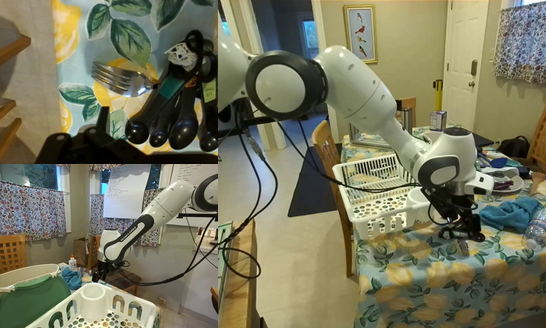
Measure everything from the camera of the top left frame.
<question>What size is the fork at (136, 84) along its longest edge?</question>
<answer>About 0.068 meters</answer>
